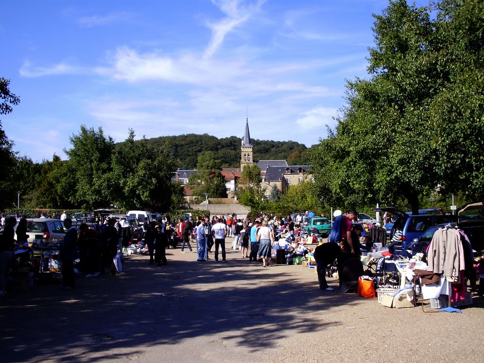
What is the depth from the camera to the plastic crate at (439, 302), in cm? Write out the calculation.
Opposite edges: (430, 305), (448, 300)
Actual span parallel to the image plane ≈ 37.0 cm
Apparent span = √((448 − 430)² + (305 − 300)²) = 19 px
Focal length ≈ 470 px
Depth = focal length × actual span / apparent span = 470 × 37.0 / 19 = 915.3 cm
